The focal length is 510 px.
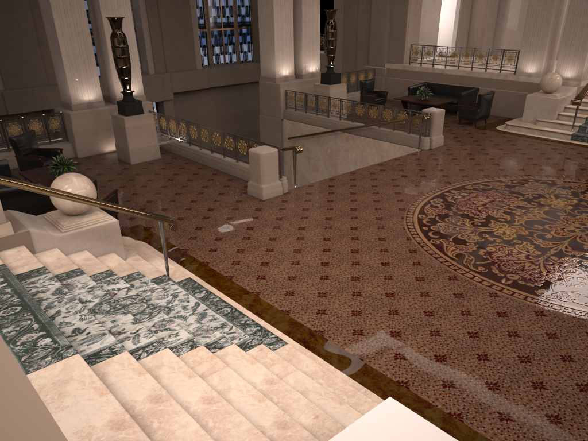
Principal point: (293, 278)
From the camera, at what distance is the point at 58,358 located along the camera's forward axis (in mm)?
3335

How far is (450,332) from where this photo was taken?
5.19 metres

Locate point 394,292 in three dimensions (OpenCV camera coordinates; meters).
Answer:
(1.18, 0.16, 5.91)

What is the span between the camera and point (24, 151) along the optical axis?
981 centimetres

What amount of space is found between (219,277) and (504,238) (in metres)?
4.07

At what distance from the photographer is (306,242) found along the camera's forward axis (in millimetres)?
7190

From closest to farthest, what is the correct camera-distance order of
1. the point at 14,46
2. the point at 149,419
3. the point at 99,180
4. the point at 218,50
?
the point at 149,419 → the point at 99,180 → the point at 14,46 → the point at 218,50

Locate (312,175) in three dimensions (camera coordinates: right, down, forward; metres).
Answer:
(0.54, -2.95, 14.54)

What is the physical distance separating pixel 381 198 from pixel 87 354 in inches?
243

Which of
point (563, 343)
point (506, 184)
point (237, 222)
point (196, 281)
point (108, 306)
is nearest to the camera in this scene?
point (108, 306)

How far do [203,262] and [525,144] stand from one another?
28.5 ft

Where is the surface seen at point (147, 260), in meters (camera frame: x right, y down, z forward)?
(-1.86, -0.23, 6.42)

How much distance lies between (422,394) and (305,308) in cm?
173

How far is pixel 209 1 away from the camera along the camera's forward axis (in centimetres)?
1995

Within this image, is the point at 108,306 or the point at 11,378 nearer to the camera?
the point at 11,378

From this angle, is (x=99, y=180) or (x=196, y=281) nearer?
(x=196, y=281)

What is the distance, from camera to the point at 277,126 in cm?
1489

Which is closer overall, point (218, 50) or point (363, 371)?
point (363, 371)

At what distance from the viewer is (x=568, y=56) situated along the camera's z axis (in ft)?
42.1

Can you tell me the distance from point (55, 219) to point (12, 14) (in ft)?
43.9

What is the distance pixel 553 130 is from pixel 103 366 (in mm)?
12357

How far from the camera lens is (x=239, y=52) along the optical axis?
850 inches

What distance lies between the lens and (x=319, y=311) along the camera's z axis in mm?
5579
